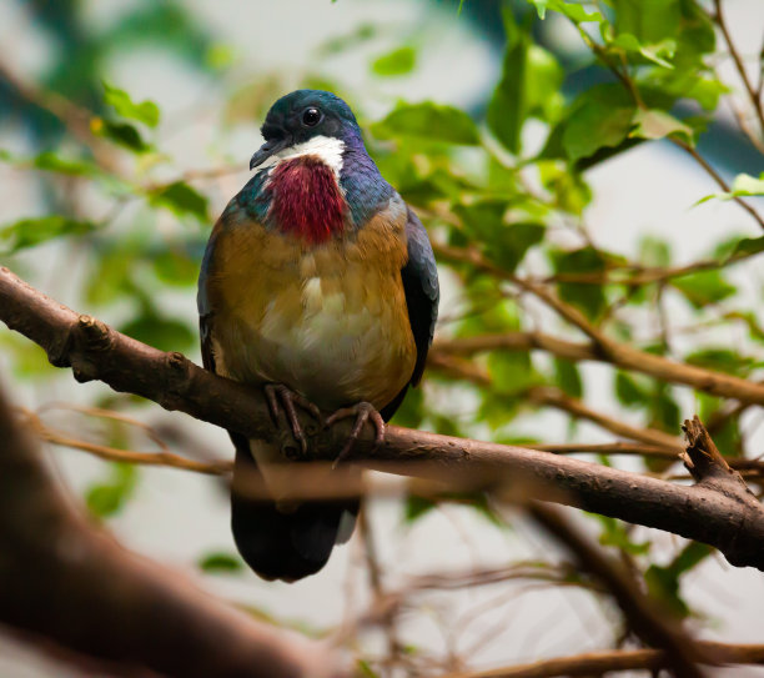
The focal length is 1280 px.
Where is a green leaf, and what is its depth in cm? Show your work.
Location: (509, 89)
Endpoints: (506, 146), (511, 11)
Apparent size = sqrt((511 - 506)^2 + (146 - 11)^2) = 135 px
Physical size ≈ 7.1 cm
Depth = focal length * physical size / apparent size = 1280 * 7.1 / 135 = 67.3 cm
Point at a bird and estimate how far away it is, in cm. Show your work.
Location: (313, 315)
Endpoints: (291, 581), (332, 94)
Apparent size = sqrt((332 - 291)^2 + (581 - 94)^2) = 489 px
Physical size ≈ 23.4 cm
Depth = focal length * physical size / apparent size = 1280 * 23.4 / 489 = 61.3 cm
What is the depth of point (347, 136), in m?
0.652
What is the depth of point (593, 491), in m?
0.526
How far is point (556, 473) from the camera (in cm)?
52.5
